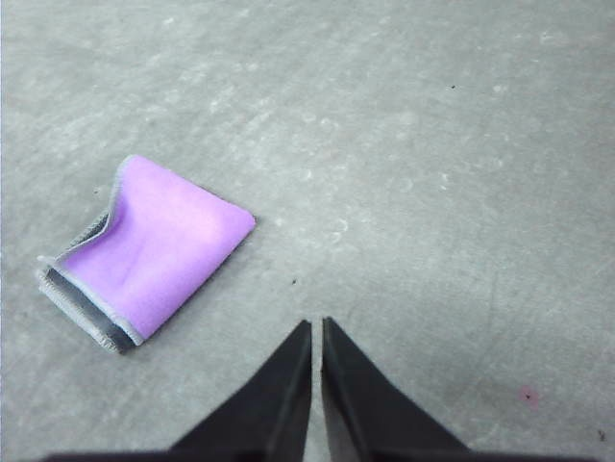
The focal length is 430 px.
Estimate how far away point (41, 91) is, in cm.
51.8
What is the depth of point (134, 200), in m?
0.33
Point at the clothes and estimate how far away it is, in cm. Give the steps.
Location: (149, 252)
Endpoints: (76, 323), (196, 185)
Size in the image = √((196 - 76)² + (323 - 185)²) = 183 px
Real size ≈ 12.8 cm
Depth = focal length · real size / size in the image = 430 · 12.8 / 183 = 30.1 cm
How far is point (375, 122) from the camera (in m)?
0.40
